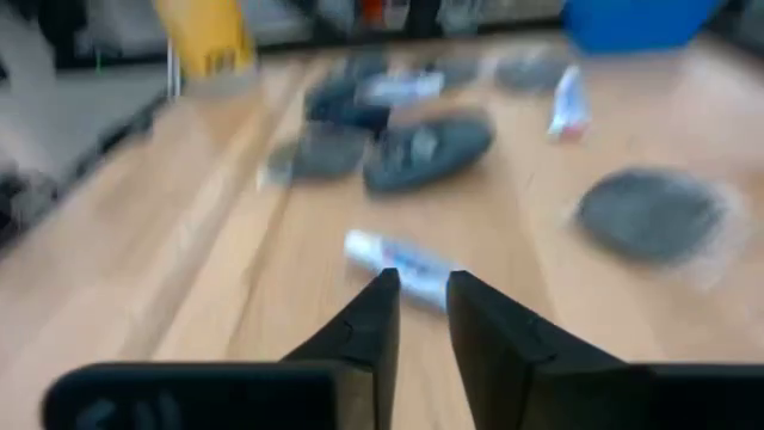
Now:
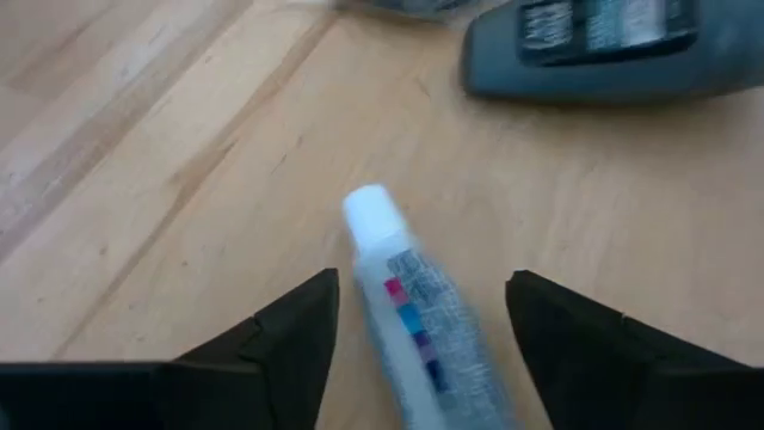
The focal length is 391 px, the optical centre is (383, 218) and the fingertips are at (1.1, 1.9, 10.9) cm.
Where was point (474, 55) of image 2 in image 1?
[371, 178]
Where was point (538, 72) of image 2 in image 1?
[400, 175]
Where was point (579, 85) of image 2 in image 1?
[417, 176]
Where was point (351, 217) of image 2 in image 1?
[351, 253]
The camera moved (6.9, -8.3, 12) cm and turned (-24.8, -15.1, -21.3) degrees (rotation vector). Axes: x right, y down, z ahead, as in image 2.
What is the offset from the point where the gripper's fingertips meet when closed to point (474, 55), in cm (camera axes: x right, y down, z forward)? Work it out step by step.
Match in image 1: (371, 178)
Lens distortion: small
With the camera's turn undone = (371, 178) rotated by (24.8, 15.1, 21.3) degrees = (536, 4)
Shift in x = 536 - 474 = 62 px
Pixels from centre = 536 - 383 = 153 px
Depth = (focal length · move right - pixels from centre · move ahead) / shift = (391 · 6.9 - 153 · 12) / 62 = (2697.9 - 1836) / 62 = 861.9 / 62 = 13.9 cm
Right of the camera = (x - centre x) · depth / focal length = (474 - 383) · 13.9 / 391 = 3.2 cm
Down from the camera = (y - centre y) · depth / focal length = (55 - 218) · 13.9 / 391 = -5.8 cm
Offset = (right, down, depth) - fingertips = (3.2, -5.8, 13.9) - (1.1, 1.9, 10.9) = (2.1, -7.7, 3.0) cm
Between the fingers? no
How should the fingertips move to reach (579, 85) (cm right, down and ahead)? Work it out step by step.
Match in image 1: (417, 176)
Lens distortion: small
With the camera's turn undone = (417, 176) rotated by (24.8, 15.1, 21.3) degrees = (592, 19)
Shift in y = 19 - 85 = -66 px
Pixels from centre = 19 - 218 = -199 px
Depth = (focal length · move down - pixels from centre · move ahead) / shift = (391 · (-8.3) - (-199) · 12) / (-66) = (-3245.3 - (-2388)) / (-66) = -857.3 / (-66) = 13.0 cm
Right of the camera = (x - centre x) · depth / focal length = (579 - 383) · 13.0 / 391 = 6.5 cm
Down from the camera = (y - centre y) · depth / focal length = (85 - 218) · 13.0 / 391 = -4.4 cm
Offset = (right, down, depth) - fingertips = (6.5, -4.4, 13.0) - (1.1, 1.9, 10.9) = (5.4, -6.3, 2.1) cm
Between the fingers? no
